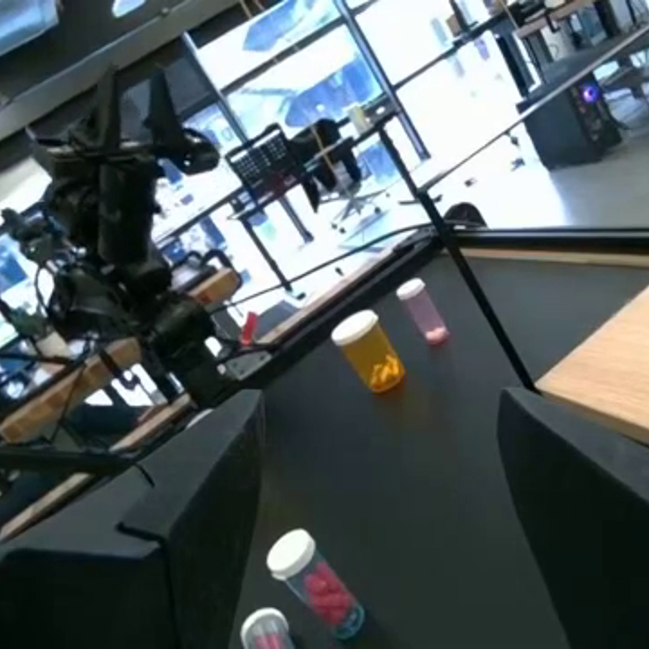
(1) The distance from the gripper fingertips to the cap near [292, 550] is what?
Solution: about 22.7 centimetres
